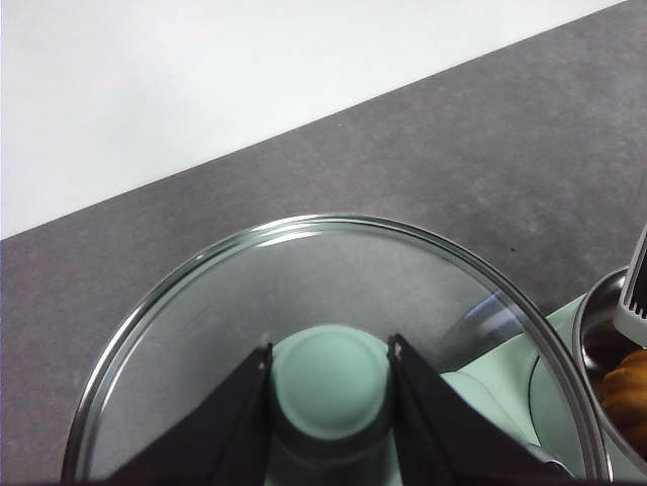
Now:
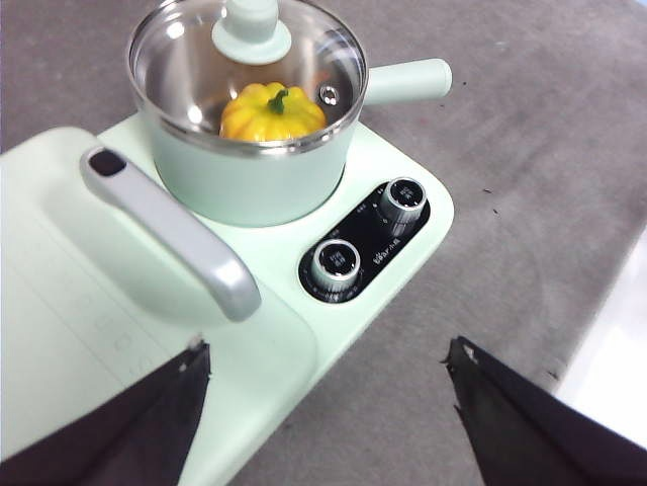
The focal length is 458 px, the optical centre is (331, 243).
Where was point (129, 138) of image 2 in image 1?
[502, 377]
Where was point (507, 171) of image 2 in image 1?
out of view
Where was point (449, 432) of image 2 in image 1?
out of view
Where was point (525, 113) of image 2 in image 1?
out of view
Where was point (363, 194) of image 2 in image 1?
out of view
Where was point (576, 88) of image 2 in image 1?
out of view
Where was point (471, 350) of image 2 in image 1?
on the gripper
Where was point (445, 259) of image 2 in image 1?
out of view
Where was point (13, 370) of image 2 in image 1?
out of view
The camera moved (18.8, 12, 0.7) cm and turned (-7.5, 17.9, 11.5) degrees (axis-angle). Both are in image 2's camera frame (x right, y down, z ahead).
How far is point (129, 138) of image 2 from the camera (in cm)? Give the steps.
In image 1: (502, 377)
Lens distortion: small
Without the rotation = (502, 377) rotated by (7.5, -17.9, -11.5) degrees = (365, 288)
Disparity in x = 365 − 129 = 236 px
Pixels from centre = 365 − 331 = 34 px
Depth = (focal length × move right − pixels from centre × move ahead) ÷ disparity = (458 × 18.8 − 34 × 0.7) ÷ 236 = (8610.4 − 23.8) ÷ 236 = 8586.6 ÷ 236 = 36.4 cm
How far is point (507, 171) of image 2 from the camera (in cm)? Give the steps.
In image 1: out of view, so can't triangulate
Depth by eye ≈ 48.9 cm
